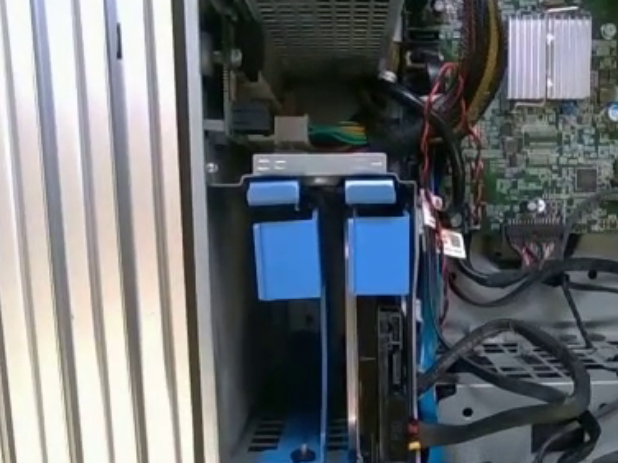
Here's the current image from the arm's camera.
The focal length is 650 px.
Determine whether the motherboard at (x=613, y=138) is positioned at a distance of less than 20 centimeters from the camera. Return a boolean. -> False
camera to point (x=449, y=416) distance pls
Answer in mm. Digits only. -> 274
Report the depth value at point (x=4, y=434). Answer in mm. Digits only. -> 382
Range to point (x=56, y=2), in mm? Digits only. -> 379
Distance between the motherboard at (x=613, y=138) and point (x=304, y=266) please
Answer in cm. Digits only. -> 21.8
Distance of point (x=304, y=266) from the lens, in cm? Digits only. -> 21.8
